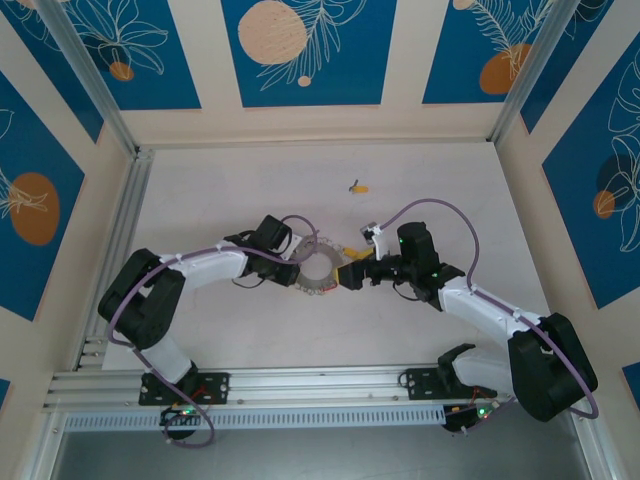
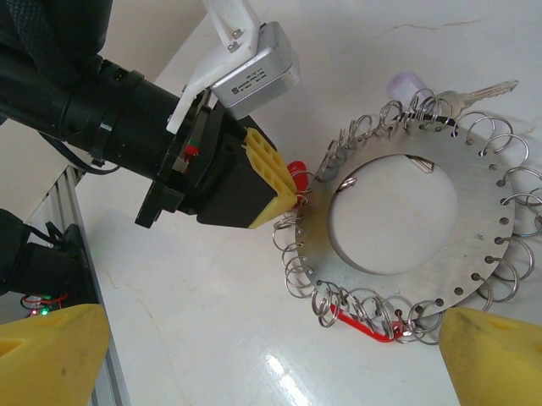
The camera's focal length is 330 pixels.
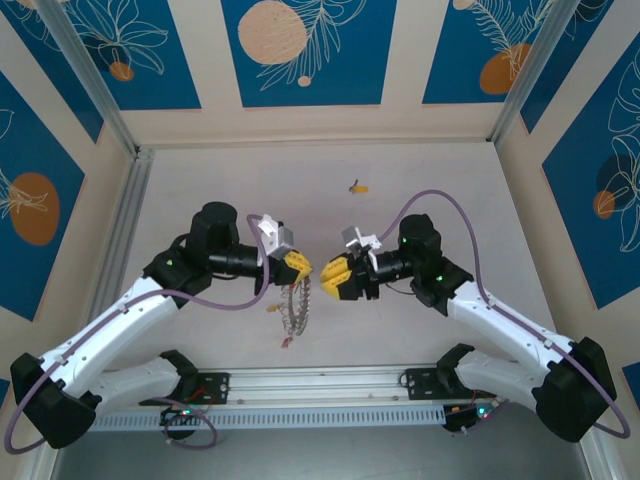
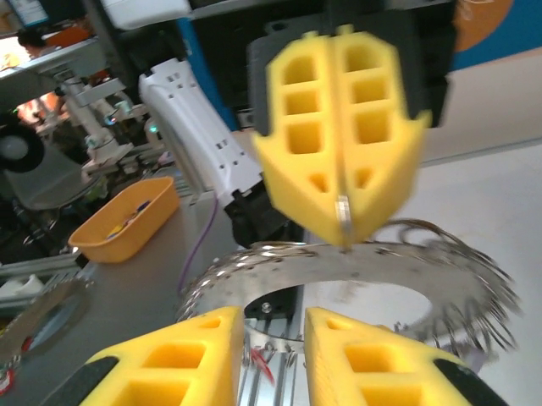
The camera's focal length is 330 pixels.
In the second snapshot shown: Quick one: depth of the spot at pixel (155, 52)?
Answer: 66.5 cm
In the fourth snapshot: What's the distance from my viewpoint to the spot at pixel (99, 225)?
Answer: 77.4 cm
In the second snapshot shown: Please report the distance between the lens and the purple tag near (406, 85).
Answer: 26.1 cm
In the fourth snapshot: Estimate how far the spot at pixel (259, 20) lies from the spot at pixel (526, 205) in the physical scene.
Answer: 49.6 cm
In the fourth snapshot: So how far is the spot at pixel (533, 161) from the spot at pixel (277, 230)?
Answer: 43.3 cm
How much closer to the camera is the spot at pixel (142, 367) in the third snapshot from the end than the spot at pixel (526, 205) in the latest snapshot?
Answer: 15.8 cm
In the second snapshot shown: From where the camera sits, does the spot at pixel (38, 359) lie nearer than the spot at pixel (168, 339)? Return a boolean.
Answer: true
